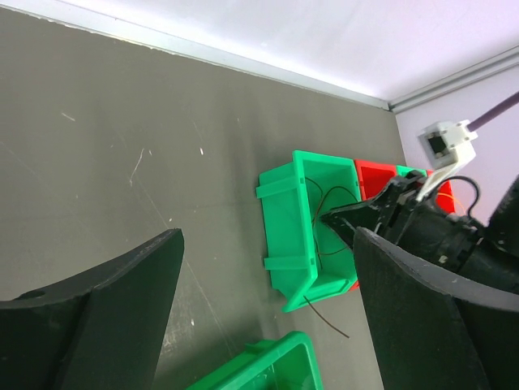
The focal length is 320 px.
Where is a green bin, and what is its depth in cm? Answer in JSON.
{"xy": [303, 274], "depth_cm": 34.9}
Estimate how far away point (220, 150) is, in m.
0.39
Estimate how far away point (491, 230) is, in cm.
26.3
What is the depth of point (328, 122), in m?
0.56
